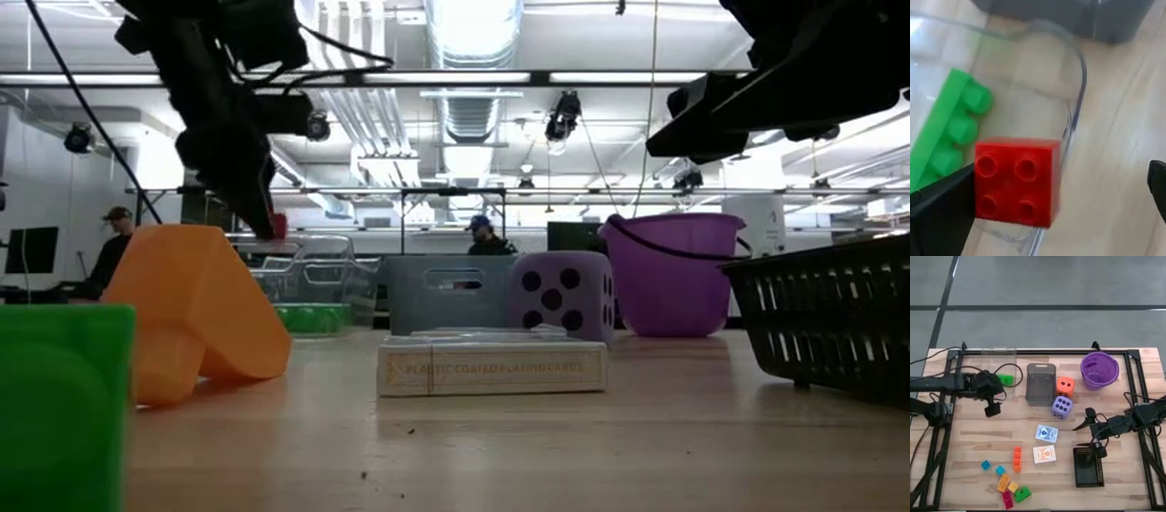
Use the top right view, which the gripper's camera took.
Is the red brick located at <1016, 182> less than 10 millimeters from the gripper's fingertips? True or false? False.
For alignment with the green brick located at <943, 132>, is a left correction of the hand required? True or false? True.
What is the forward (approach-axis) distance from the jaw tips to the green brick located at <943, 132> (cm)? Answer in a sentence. Measured along the approach axis, the fingertips are short of the green brick located at <943, 132> by 8.8 centimeters.
